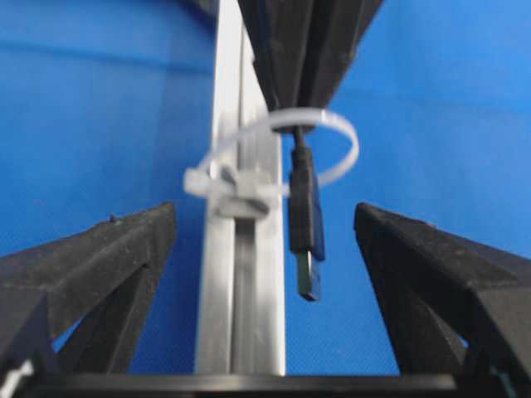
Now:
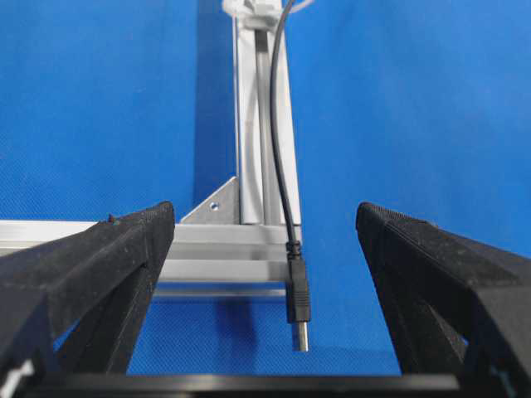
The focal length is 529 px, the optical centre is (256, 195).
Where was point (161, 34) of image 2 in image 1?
[92, 199]
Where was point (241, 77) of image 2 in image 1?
[208, 318]
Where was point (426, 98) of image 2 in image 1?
hidden
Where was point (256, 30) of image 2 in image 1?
[240, 218]
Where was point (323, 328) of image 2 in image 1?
out of view
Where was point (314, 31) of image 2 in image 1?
[331, 190]
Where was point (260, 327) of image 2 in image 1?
out of view
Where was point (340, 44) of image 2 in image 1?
hidden
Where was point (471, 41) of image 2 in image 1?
out of view
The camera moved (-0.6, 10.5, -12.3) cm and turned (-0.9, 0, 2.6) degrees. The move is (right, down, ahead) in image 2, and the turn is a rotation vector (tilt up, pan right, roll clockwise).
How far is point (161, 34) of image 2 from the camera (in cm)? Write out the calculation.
Match in image 1: (92, 199)
Lens distortion: small
Corrected for the turn = (92, 199) rotated by (0.9, 0, -2.6) degrees = (92, 198)
Shift in y = 198 - 34 = 164 px
Pixels from centre = 198 - 195 = 3 px
Depth = (focal length × move down - pixels from centre × move ahead) / shift = (529 × 10.5 - 3 × (-12.3)) / 164 = (5554.5 - (-36.9)) / 164 = 5591.4 / 164 = 34.1 cm
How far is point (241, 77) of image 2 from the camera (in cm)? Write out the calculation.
Match in image 1: (208, 318)
Lens distortion: small
Corrected for the turn = (208, 318) rotated by (0.9, 0, -2.6) degrees = (214, 311)
Shift in y = 311 - 77 = 234 px
Pixels from centre = 311 - 195 = 116 px
Depth = (focal length × move down - pixels from centre × move ahead) / shift = (529 × 10.5 - 116 × (-12.3)) / 234 = (5554.5 - (-1426.8)) / 234 = 6981.3 / 234 = 29.8 cm
